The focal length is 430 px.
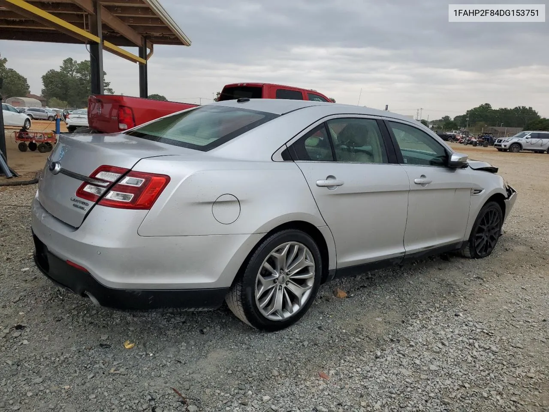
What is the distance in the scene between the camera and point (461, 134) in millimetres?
51469

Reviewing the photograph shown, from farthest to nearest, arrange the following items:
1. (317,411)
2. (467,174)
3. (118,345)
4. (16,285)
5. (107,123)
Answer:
(107,123) > (467,174) > (16,285) > (118,345) > (317,411)

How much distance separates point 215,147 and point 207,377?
136 centimetres

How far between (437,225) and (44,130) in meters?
25.1

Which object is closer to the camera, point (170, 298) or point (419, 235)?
point (170, 298)

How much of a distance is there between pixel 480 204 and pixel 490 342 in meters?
1.87

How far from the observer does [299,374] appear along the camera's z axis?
8.18 ft

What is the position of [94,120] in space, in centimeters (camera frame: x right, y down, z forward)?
(-309, -147, 739)

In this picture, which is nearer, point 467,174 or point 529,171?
point 467,174

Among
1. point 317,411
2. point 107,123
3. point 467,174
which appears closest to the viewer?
point 317,411

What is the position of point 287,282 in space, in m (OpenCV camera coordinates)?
(0.09, 0.51, 2.89)

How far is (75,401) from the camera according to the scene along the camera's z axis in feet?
7.07

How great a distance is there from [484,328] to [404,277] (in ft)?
3.44

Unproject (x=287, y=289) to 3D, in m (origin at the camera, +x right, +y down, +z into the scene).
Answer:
(0.09, 0.56, 2.92)

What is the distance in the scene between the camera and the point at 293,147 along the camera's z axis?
2938 mm

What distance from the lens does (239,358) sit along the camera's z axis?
2609 mm

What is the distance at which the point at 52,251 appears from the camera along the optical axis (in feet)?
8.39

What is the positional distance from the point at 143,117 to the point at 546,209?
24.6ft

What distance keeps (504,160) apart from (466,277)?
18.8m

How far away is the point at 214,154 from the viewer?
2.64 m

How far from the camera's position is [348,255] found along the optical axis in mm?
3229

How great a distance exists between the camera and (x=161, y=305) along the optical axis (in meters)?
2.45

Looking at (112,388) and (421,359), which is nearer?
(112,388)
